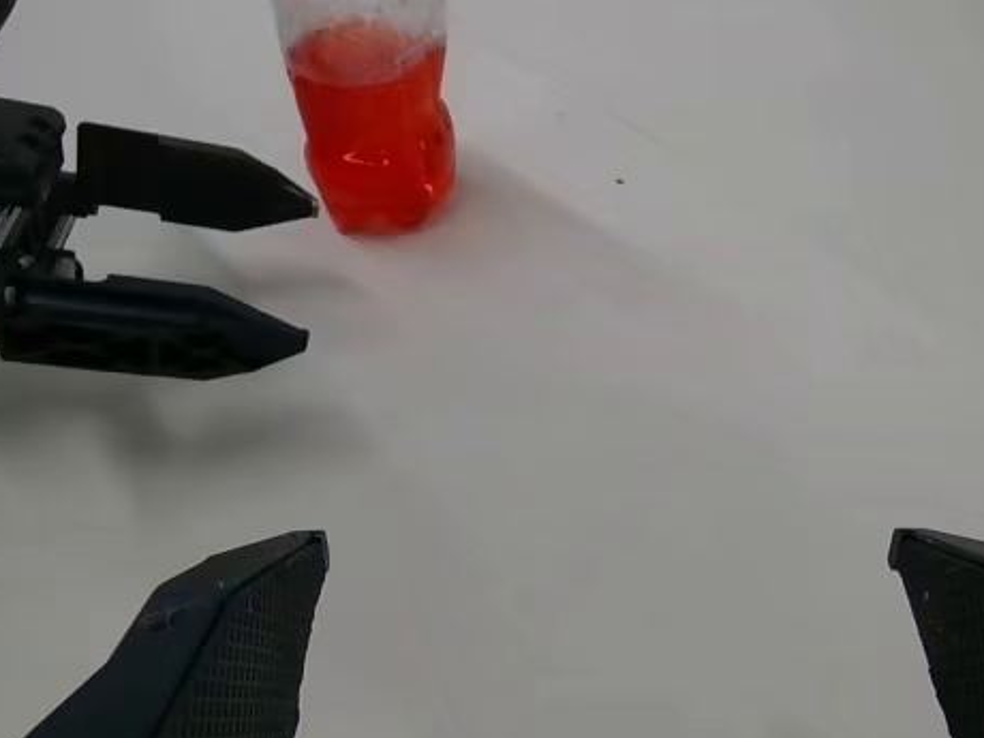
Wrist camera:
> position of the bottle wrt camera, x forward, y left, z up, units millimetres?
(287, 57, 156)
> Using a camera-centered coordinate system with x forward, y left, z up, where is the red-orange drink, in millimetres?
(299, 56, 142)
